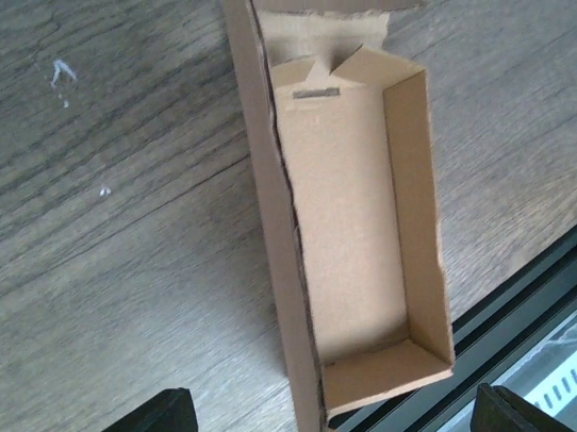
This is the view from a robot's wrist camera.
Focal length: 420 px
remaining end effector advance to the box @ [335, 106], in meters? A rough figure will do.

0.20 meters.

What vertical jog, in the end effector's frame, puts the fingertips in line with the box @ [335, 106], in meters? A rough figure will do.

Up: 0.05 meters.

